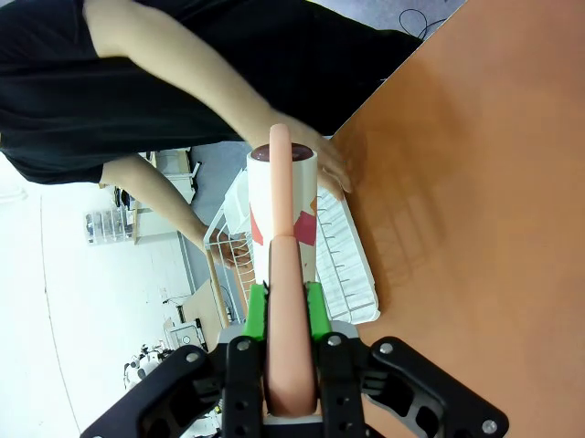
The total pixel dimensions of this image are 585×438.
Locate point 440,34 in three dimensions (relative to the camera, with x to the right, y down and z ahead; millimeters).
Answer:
(190, -247, 349)

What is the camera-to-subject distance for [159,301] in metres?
5.250

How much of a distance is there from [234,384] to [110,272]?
597.8cm

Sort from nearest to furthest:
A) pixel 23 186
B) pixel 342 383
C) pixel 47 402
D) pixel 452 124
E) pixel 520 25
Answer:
pixel 342 383 → pixel 520 25 → pixel 452 124 → pixel 47 402 → pixel 23 186

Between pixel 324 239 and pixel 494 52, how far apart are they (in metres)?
0.408

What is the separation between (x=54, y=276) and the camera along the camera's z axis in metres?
4.635

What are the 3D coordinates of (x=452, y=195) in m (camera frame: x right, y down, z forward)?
(0.202, -0.037, 0.387)

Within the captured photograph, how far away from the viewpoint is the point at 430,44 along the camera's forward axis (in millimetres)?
365

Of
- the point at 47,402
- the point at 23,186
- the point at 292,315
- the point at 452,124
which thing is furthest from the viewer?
the point at 23,186

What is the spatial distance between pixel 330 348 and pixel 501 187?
0.323 meters

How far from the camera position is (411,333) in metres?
0.468

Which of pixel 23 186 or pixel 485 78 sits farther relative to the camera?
pixel 23 186

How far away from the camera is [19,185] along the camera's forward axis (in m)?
4.635

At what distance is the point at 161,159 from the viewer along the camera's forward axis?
4420mm

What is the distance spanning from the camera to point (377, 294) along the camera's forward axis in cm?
52.4

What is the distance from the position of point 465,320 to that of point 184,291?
563.3cm

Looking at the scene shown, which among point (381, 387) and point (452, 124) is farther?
point (452, 124)

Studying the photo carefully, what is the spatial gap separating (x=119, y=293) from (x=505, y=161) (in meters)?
5.826

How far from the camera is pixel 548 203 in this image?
0.911 ft

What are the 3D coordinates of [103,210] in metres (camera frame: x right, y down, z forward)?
(-3.506, -0.272, 5.454)

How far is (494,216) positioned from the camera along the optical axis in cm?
33.9

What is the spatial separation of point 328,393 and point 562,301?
33.8 cm

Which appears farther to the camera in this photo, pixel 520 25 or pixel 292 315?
pixel 520 25
